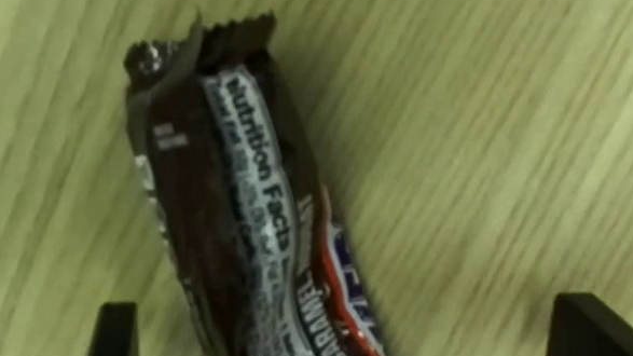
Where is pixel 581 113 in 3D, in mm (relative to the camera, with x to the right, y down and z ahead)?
(54, -13, 176)

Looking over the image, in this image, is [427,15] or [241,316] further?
[427,15]

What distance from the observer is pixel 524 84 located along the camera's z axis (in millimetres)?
173

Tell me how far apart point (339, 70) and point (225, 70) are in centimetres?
3.6

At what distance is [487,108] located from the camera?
173 mm

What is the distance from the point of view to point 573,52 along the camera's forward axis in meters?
0.173

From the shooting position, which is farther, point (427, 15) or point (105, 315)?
point (427, 15)

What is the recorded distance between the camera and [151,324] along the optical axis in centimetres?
16.9

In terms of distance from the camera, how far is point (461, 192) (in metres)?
0.175

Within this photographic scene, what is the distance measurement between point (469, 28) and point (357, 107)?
0.089 feet

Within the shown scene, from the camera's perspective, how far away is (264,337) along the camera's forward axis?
147 millimetres

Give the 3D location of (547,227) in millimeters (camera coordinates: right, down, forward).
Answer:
(49, 11, 178)

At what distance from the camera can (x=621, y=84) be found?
0.577ft

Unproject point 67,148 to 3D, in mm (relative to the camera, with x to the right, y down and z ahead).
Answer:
(-52, -6, 161)

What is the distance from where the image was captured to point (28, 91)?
0.520ft

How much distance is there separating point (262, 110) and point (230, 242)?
0.080ft

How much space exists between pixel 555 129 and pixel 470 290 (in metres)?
0.038

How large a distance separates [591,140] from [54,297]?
0.119m

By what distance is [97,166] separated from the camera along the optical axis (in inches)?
6.41

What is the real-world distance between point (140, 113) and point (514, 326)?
0.095 m

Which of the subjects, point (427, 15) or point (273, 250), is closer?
point (273, 250)
